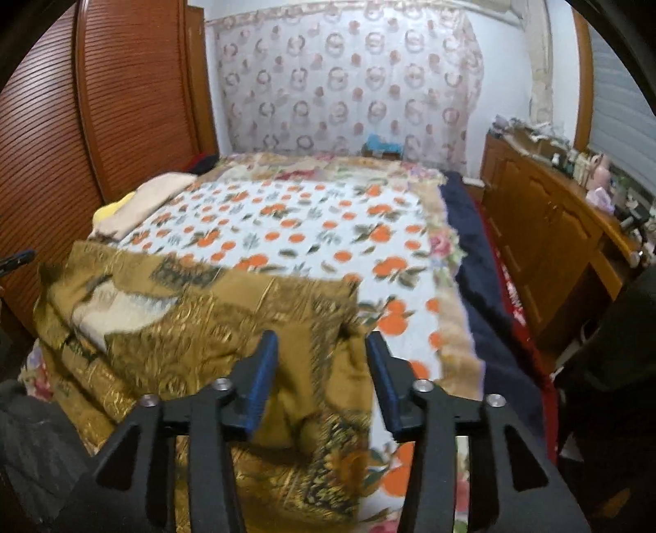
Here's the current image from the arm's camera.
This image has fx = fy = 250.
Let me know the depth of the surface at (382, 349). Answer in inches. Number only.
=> 3.8
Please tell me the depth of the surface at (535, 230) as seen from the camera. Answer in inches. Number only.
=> 38.6
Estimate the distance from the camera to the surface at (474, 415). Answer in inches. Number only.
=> 2.4
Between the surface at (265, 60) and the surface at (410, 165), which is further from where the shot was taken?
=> surface at (265, 60)
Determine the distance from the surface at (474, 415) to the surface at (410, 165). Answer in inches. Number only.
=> 59.5
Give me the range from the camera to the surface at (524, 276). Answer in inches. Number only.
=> 43.2
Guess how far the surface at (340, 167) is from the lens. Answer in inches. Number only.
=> 51.5
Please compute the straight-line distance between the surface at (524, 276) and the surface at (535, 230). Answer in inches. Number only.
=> 10.7
